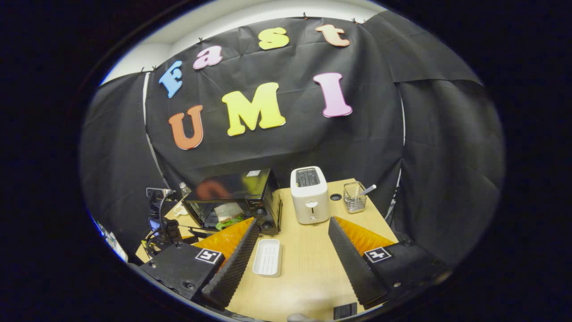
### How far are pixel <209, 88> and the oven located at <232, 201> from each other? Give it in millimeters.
Best guess: 799 mm.

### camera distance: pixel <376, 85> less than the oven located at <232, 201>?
No

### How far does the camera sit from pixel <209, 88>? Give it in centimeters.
About 68.5 cm.

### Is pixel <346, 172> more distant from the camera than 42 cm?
Yes

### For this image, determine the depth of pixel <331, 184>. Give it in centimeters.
It's about 69.1 cm away.

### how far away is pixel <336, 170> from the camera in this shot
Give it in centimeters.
That's 80.4 cm.

